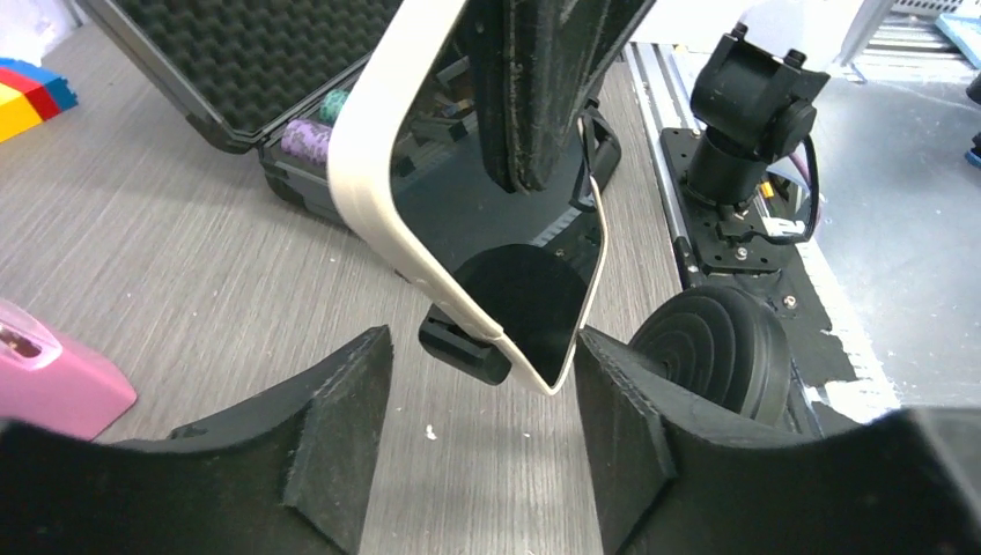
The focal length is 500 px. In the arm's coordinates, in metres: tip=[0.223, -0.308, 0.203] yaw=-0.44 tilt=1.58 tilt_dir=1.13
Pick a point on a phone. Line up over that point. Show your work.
Phone: at (495, 249)
Spot straight below the gripper: (479, 340)
Error right in the picture ≈ 0.004 m
Error up in the picture ≈ 0.003 m
Picture right, in the arm's axes = (cos(yaw), sin(yaw)) = (cos(-0.44), sin(-0.44)) = (0.905, -0.426)
Picture up, in the arm's axes = (-sin(yaw), cos(yaw)) = (0.426, 0.905)
Move = error right * picture right + error up * picture up = 0.004 * (0.905, -0.426) + 0.003 * (0.426, 0.905) = (0.005, 0.001) m
New position = tip + move = (0.223, -0.308) + (0.005, 0.001) = (0.228, -0.307) m
Distance to move = sqrt(0.005^2 + 0.001^2) = 0.005 m
Lined up before the move (within 0.02 m)? 0.005 < 0.02, so yes
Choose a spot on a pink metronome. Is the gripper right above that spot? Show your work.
Pink metronome: at (66, 390)
Spot straight below the gripper: (479, 340)
Error right in the picture ≈ -0.239 m
Error up in the picture ≈ 0.054 m, ignoring height (the point only appears below the landing spot because of the viewpoint)
Picture right, in the arm's axes = (cos(yaw), sin(yaw)) = (cos(-0.44), sin(-0.44)) = (0.905, -0.426)
Picture up, in the arm's axes = (-sin(yaw), cos(yaw)) = (0.426, 0.905)
Move = error right * picture right + error up * picture up = -0.239 * (0.905, -0.426) + 0.054 * (0.426, 0.905) = (-0.193, 0.151) m
New position = tip + move = (0.223, -0.308) + (-0.193, 0.151) = (0.030, -0.157) m
Distance to move = sqrt((-0.193)^2 + 0.151^2) = 0.245 m
Lined up (within 0.02 m)? 0.245 >= 0.02, so no
